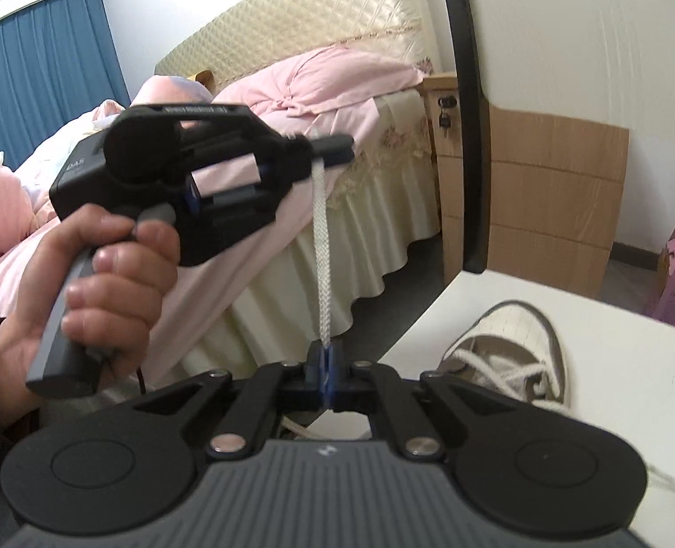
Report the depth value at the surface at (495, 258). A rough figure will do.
Its depth is about 28 inches.
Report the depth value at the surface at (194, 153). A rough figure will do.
Its depth is about 7 inches.
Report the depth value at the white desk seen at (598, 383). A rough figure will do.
Its depth is about 8 inches.
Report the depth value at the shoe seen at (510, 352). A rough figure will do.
Its depth is about 7 inches.
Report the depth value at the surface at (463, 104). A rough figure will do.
Its depth is about 11 inches.
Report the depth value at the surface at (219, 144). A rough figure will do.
Its depth is about 7 inches.
